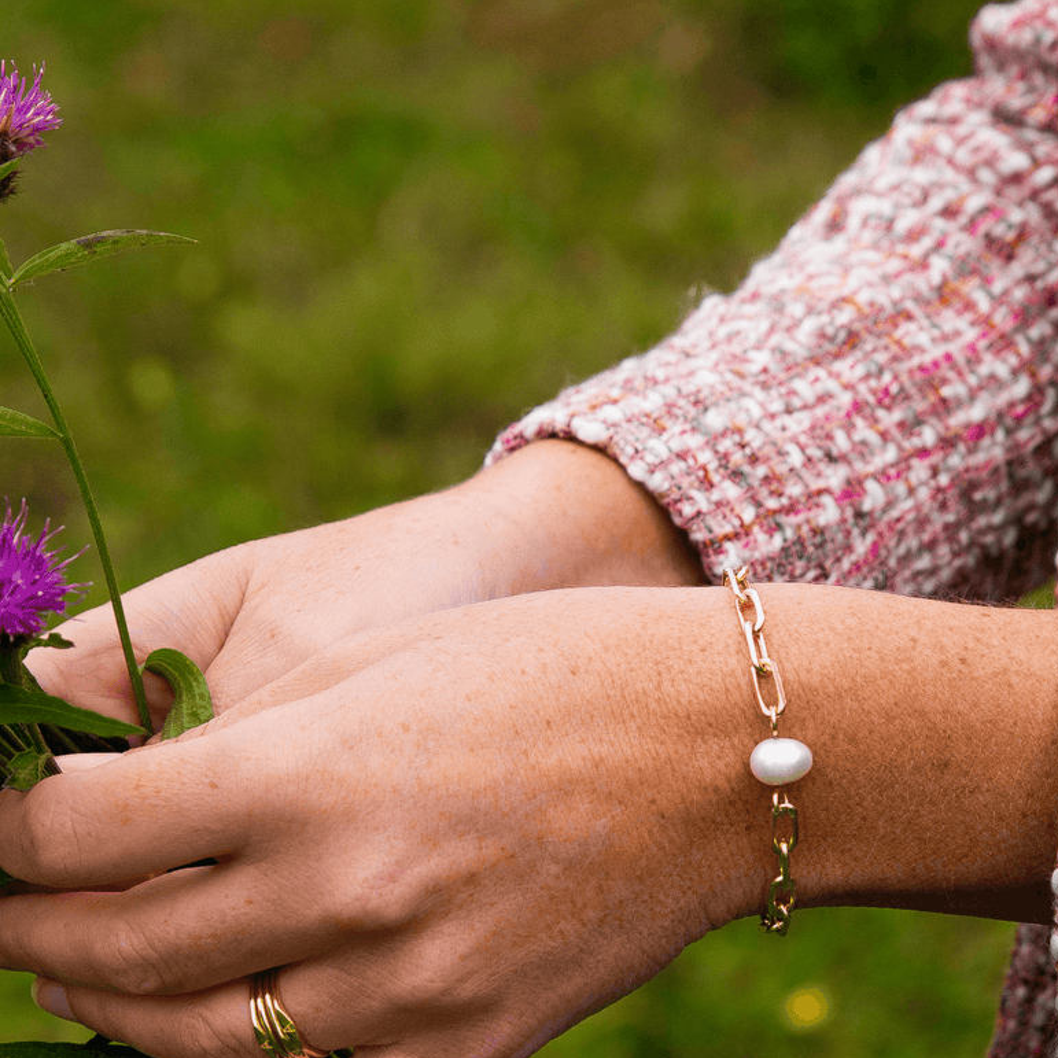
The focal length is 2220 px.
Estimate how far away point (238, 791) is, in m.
0.359
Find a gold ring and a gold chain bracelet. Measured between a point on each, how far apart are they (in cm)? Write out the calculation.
Gold ring: at (276, 1023), depth ≈ 37.9 cm
Gold chain bracelet: at (773, 752), depth ≈ 37.0 cm
Gap across the image ≈ 9.6 cm
Depth gap = 37.9 - 37.0 = 0.9 cm
Straight-line distance = √(gap across the image² + depth gap²) = √(9.6² + 0.9²) = 9.6 cm
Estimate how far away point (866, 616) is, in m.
0.387
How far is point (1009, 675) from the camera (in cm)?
38.3
